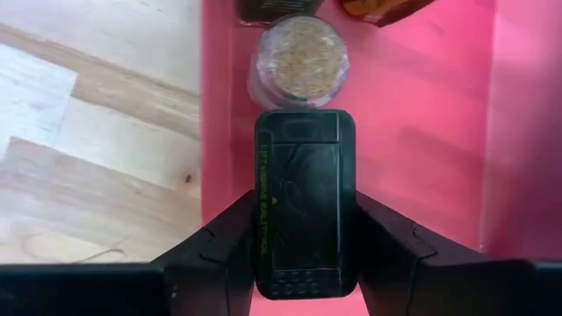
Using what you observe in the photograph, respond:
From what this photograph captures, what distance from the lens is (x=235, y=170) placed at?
0.166 metres

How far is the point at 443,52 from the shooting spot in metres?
0.177

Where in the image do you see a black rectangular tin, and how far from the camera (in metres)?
(306, 202), 0.087 metres

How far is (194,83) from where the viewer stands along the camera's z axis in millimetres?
159

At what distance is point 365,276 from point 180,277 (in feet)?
0.230

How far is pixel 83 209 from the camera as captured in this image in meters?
0.158

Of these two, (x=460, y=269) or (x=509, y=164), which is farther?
(x=509, y=164)

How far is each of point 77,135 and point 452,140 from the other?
223 mm

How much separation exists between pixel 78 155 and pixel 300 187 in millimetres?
135

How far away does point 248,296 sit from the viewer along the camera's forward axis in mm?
82

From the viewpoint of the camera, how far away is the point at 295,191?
87 millimetres

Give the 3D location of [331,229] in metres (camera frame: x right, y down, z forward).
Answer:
(0.016, 0.022, 0.088)

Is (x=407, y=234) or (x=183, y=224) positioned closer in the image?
(x=407, y=234)

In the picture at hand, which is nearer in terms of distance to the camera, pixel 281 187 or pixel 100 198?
pixel 281 187

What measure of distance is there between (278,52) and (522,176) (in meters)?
0.187

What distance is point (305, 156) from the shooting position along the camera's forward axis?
8.7 cm

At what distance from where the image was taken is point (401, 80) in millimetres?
175

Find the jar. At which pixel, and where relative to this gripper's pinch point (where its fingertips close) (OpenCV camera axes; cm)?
[299, 57], offset (-0.3, -5.6, -0.1)

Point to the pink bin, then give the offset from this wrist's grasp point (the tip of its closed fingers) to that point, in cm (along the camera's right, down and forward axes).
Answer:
(421, 132), offset (7.9, -3.4, 7.1)

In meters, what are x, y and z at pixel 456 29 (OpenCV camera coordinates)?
(0.110, -0.079, 0.176)
